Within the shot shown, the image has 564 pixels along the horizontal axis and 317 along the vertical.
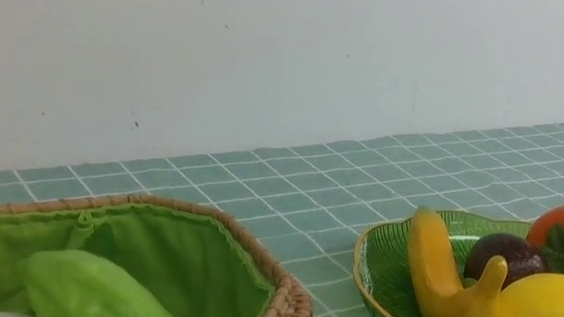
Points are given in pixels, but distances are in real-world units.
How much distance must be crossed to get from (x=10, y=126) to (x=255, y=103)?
25.6 centimetres

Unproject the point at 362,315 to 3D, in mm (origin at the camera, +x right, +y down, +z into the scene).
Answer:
(62, 121, 633)

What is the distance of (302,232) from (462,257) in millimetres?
156

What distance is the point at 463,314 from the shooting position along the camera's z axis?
0.560m

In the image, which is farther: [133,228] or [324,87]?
[324,87]

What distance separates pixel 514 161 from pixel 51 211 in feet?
2.357

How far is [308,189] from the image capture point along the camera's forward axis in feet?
2.788

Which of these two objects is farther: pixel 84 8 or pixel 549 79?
pixel 549 79

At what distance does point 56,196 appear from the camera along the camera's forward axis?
2.502 ft

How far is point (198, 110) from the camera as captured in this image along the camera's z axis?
876 millimetres

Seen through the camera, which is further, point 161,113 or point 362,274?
point 161,113

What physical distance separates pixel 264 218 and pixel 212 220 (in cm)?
33.6

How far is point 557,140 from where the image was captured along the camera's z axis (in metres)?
1.139

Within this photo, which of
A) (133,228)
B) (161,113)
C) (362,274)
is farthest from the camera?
(161,113)

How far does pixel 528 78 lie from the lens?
1.131 meters

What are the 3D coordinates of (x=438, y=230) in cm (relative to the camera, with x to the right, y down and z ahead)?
(12.3, 5.6, 64.5)

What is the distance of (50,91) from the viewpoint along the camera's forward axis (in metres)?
0.786

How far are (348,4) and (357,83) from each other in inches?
3.83

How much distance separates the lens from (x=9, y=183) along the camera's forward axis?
77.3 centimetres

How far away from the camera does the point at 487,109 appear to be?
1.114 m

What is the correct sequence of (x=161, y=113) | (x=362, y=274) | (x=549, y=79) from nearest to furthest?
(x=362, y=274)
(x=161, y=113)
(x=549, y=79)

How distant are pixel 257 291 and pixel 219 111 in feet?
1.648

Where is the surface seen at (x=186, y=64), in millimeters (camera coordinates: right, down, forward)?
(-94, -93, 849)
